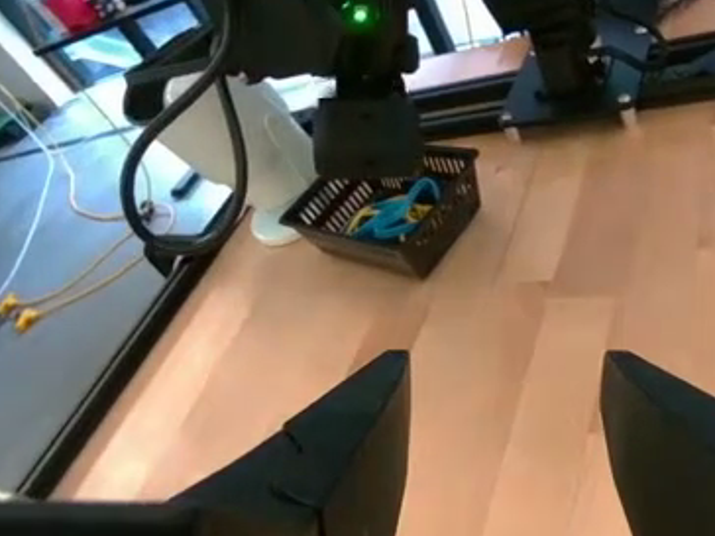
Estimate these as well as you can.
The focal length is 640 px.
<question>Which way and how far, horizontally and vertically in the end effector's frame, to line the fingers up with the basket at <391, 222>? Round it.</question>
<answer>left: 6 centimetres and down: 9 centimetres</answer>
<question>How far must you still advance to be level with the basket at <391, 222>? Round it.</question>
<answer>40 centimetres</answer>
